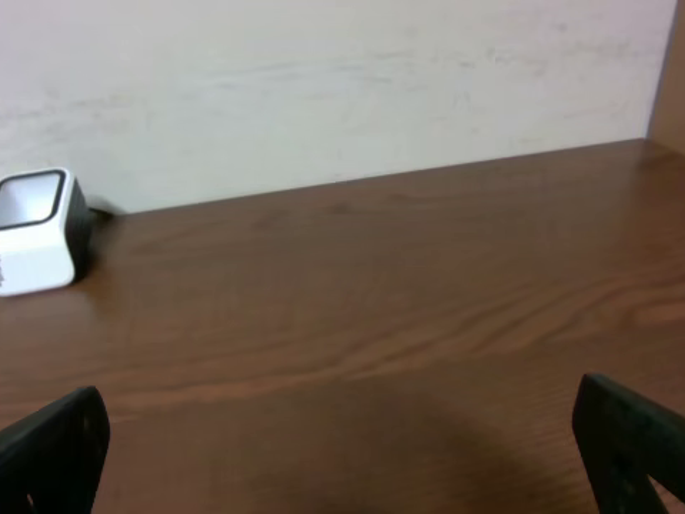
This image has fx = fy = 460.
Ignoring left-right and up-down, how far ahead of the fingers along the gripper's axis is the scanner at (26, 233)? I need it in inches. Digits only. 13.0
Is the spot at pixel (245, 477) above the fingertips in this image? no
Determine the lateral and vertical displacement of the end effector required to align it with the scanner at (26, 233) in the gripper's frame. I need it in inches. 11.4 left, 3.6 down
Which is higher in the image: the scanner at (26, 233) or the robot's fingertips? the scanner at (26, 233)
